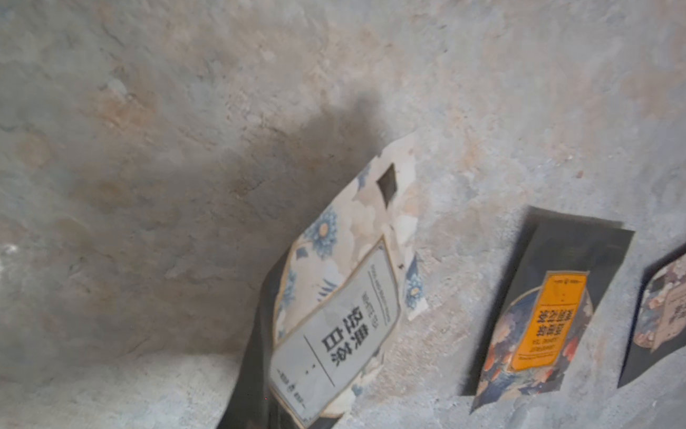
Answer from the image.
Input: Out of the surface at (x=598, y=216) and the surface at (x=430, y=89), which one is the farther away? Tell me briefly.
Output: The surface at (x=598, y=216) is further.
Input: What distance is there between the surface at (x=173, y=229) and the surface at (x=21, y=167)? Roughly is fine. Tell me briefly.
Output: Roughly 4 cm in a straight line.
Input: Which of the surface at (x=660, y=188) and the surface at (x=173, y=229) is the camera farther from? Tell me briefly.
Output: Probably the surface at (x=660, y=188).
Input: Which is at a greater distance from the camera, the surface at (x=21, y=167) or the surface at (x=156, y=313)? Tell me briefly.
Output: That would be the surface at (x=156, y=313).
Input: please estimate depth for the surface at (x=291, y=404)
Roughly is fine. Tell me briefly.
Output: About 9 cm from the camera.
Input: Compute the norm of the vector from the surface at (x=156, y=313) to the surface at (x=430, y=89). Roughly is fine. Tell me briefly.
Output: 10 cm or so.
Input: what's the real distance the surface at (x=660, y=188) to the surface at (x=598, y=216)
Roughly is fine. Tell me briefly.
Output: ~5 cm
